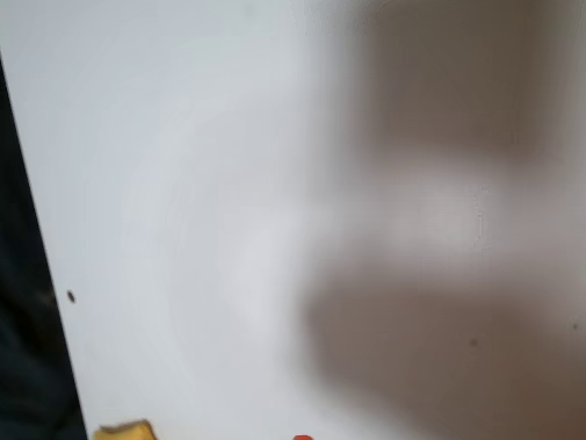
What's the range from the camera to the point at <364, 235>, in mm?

Its depth is about 106 mm.

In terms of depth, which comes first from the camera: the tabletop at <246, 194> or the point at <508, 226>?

The point at <508, 226> is closer.

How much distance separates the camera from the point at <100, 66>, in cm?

Estimated at 15.1 cm.

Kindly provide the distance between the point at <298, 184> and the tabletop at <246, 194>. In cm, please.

About 2.1 cm, straight-line.

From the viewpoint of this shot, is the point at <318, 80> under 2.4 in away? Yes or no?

no

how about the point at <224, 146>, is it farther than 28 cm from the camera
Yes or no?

no

